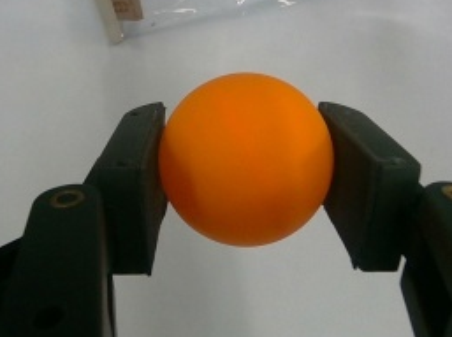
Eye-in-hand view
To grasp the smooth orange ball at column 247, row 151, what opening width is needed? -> Approx. 4.2cm.
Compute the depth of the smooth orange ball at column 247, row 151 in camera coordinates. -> Approx. 8.6cm.
